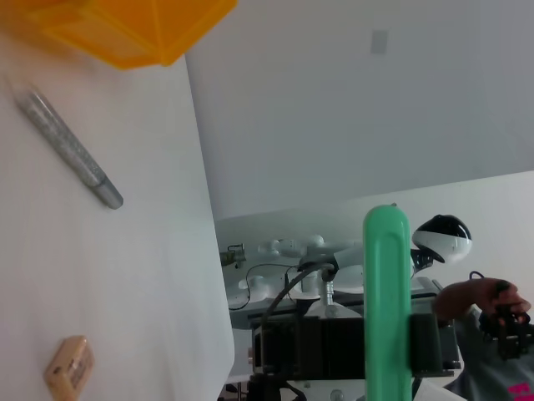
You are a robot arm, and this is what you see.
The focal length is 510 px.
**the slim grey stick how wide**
0.6in

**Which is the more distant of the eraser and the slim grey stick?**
The slim grey stick

